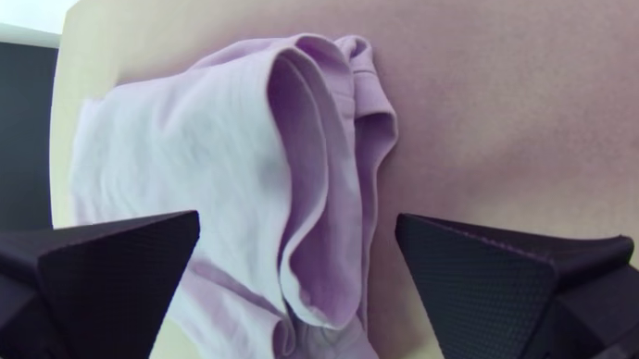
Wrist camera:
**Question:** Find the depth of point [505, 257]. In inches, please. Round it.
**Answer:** 2 in.

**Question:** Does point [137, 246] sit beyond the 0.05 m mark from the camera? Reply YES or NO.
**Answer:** YES.

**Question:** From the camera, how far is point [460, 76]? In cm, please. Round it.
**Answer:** 12 cm.

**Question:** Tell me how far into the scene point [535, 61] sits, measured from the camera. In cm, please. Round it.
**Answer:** 10 cm.

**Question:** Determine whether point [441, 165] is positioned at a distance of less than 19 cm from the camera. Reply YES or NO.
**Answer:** YES.

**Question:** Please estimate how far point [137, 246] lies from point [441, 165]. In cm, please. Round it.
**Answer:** 12 cm.

